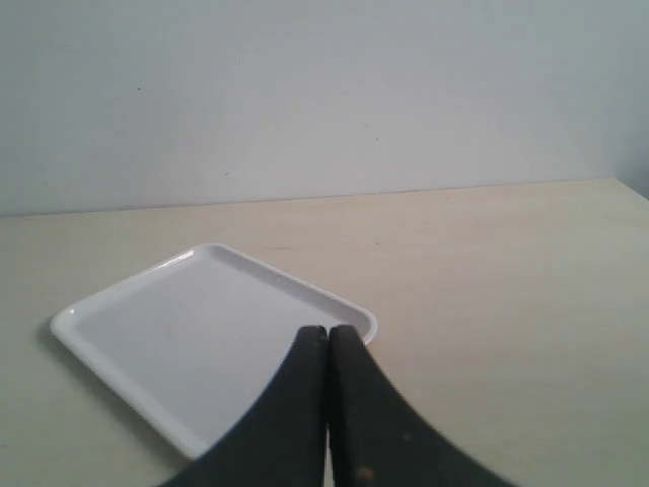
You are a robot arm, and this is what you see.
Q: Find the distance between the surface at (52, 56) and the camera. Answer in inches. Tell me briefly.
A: 23.5 inches.
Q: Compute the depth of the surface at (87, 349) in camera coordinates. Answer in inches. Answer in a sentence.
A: The depth is 17.2 inches.
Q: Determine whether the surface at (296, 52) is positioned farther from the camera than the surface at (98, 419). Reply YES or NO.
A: YES
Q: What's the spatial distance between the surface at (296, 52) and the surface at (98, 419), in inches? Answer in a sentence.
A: My estimate is 17.7 inches.
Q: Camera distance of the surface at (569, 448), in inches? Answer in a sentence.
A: Its depth is about 13.2 inches.
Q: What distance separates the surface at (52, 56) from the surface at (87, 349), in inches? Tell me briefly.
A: Close to 14.4 inches.
